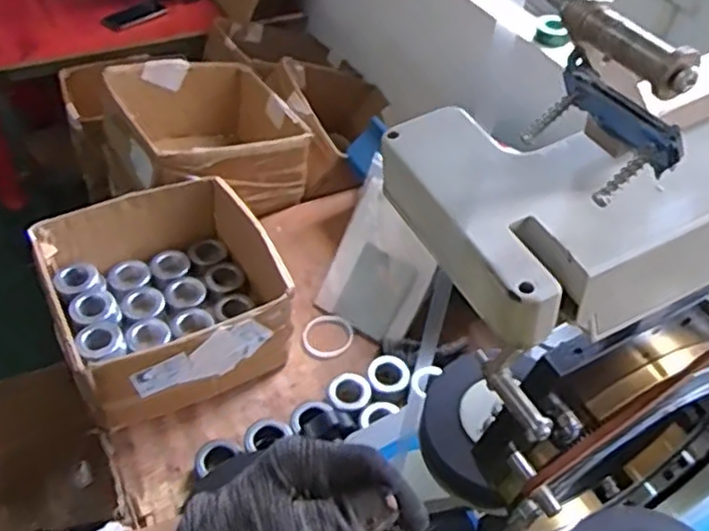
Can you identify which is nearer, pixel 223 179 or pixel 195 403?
pixel 195 403

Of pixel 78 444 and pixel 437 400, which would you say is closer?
pixel 437 400

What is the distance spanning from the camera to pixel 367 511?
0.350 meters

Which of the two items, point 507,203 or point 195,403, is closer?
point 507,203

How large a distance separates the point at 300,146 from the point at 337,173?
0.382 feet

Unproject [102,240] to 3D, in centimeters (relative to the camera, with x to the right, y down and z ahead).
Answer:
(-42.4, -4.1, 116.3)

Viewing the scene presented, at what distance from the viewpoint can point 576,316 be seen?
0.271 meters

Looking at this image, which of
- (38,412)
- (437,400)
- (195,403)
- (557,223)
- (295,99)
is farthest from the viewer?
(295,99)

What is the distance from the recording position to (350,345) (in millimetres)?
1166

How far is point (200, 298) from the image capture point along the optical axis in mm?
1163

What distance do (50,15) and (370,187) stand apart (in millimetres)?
1162

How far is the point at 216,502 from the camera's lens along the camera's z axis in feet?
1.169

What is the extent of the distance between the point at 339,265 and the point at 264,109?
0.423m

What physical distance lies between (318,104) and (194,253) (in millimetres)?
571

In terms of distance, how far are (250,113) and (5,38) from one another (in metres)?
0.761

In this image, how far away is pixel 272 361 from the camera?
3.613 ft

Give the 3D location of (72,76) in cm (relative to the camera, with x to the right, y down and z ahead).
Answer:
(-67.5, -45.4, 165.8)

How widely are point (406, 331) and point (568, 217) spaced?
2.913ft

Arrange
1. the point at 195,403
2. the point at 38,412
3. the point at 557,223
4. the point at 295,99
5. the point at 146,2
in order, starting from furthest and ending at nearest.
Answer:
the point at 146,2 → the point at 295,99 → the point at 38,412 → the point at 195,403 → the point at 557,223

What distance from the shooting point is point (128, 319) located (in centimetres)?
112.5

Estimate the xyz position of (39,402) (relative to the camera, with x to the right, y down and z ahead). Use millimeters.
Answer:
(-529, 230, 1162)

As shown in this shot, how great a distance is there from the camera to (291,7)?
1864 mm

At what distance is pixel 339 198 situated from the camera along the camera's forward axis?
1.419 meters
